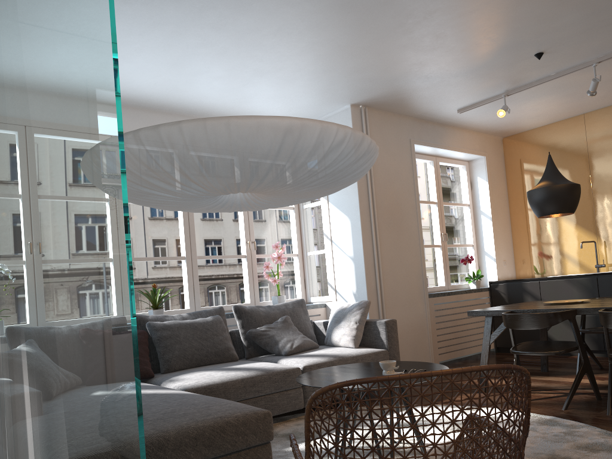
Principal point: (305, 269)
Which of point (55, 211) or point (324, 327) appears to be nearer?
point (55, 211)

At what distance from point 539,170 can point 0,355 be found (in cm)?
659

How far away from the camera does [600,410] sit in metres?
3.52

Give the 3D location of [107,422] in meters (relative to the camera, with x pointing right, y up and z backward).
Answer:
(-0.35, -0.27, -0.92)

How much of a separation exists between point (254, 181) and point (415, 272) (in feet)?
12.1

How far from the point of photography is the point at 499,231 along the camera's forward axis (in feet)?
22.5

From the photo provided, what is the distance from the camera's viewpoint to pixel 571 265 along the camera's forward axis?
647cm

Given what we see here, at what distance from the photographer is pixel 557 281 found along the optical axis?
5.91 metres

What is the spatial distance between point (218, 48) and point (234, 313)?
2177 millimetres

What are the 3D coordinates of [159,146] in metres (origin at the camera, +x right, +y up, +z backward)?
(-0.57, 0.48, -2.07)

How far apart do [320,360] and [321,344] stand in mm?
1090

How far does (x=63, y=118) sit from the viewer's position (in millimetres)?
1059

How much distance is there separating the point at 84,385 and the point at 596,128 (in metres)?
6.71

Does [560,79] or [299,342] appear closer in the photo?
[299,342]

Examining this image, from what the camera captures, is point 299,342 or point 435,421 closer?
point 435,421

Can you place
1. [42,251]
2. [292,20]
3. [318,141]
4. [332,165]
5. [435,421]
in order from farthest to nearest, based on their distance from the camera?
[292,20] → [332,165] → [318,141] → [435,421] → [42,251]

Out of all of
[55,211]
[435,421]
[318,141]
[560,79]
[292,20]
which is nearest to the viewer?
[55,211]

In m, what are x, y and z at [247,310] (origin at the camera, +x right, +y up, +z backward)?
(-0.53, -0.37, -4.73)

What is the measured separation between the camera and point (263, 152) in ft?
6.94

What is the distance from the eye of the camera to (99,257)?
0.92 meters

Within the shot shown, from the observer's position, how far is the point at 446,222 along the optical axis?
51.9m

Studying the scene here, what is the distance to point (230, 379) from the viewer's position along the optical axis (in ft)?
11.7

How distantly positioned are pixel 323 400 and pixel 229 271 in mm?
52966
